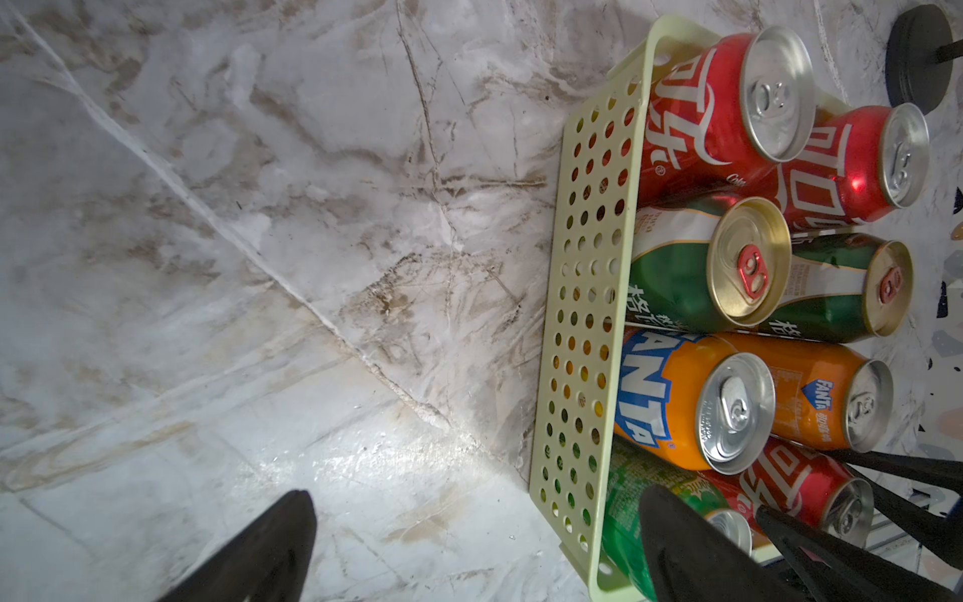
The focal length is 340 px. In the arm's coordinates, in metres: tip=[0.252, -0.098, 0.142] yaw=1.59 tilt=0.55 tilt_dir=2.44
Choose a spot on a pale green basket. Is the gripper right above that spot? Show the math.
Pale green basket: at (593, 214)
Going straight down, the gripper lands at: (399, 386)
Error right in the picture ≈ 0.107 m
Error up in the picture ≈ 0.098 m
Picture right, in the arm's axes = (cos(yaw), sin(yaw)) = (cos(1.59), sin(1.59)) = (-0.019, 1.000)
Picture up, in the arm's axes = (-sin(yaw), cos(yaw)) = (-1.000, -0.019)
Move = error right · picture right + error up · picture up = 0.107 · (-0.019, 1.000) + 0.098 · (-1.000, -0.019) = (-0.100, 0.105) m
Target = tip + move = (0.252, -0.098) + (-0.100, 0.105) = (0.152, 0.007) m
Length of the move = √((-0.100)² + 0.105²) = 0.145 m
Lined up (within 0.02 m)? 0.145 ≥ 0.02, so no
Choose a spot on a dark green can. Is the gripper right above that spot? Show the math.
Dark green can: at (847, 295)
Going straight down, the gripper lands at: (399, 386)
Error right in the picture ≈ 0.236 m
Error up in the picture ≈ 0.052 m
Picture right, in the arm's axes = (cos(yaw), sin(yaw)) = (cos(1.59), sin(1.59)) = (-0.019, 1.000)
Picture up, in the arm's axes = (-sin(yaw), cos(yaw)) = (-1.000, -0.019)
Move = error right · picture right + error up · picture up = 0.236 · (-0.019, 1.000) + 0.052 · (-1.000, -0.019) = (-0.056, 0.235) m
Target = tip + move = (0.252, -0.098) + (-0.056, 0.235) = (0.196, 0.137) m
Length of the move = √((-0.056)² + 0.235²) = 0.242 m
Lined up (within 0.02 m)? 0.242 ≥ 0.02, so no
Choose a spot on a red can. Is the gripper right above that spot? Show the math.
Red can: at (730, 116)
Going straight down, the gripper lands at: (399, 386)
Error right in the picture ≈ 0.123 m
Error up in the picture ≈ 0.126 m
Picture right, in the arm's axes = (cos(yaw), sin(yaw)) = (cos(1.59), sin(1.59)) = (-0.019, 1.000)
Picture up, in the arm's axes = (-sin(yaw), cos(yaw)) = (-1.000, -0.019)
Move = error right · picture right + error up · picture up = 0.123 · (-0.019, 1.000) + 0.126 · (-1.000, -0.019) = (-0.128, 0.121) m
Target = tip + move = (0.252, -0.098) + (-0.128, 0.121) = (0.124, 0.023) m
Length of the move = √((-0.128)² + 0.121²) = 0.176 m
Lined up (within 0.02 m)? 0.176 ≥ 0.02, so no
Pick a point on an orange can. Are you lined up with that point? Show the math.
Orange can: at (834, 387)
Going straight down, the gripper lands at: (399, 386)
Error right in the picture ≈ 0.236 m
Error up in the picture ≈ 0.002 m
Picture right, in the arm's axes = (cos(yaw), sin(yaw)) = (cos(1.59), sin(1.59)) = (-0.019, 1.000)
Picture up, in the arm's axes = (-sin(yaw), cos(yaw)) = (-1.000, -0.019)
Move = error right · picture right + error up · picture up = 0.236 · (-0.019, 1.000) + 0.002 · (-1.000, -0.019) = (-0.006, 0.236) m
Target = tip + move = (0.252, -0.098) + (-0.006, 0.236) = (0.246, 0.138) m
Length of the move = √((-0.006)² + 0.236²) = 0.236 m
Lined up (within 0.02 m)? 0.236 ≥ 0.02, so no
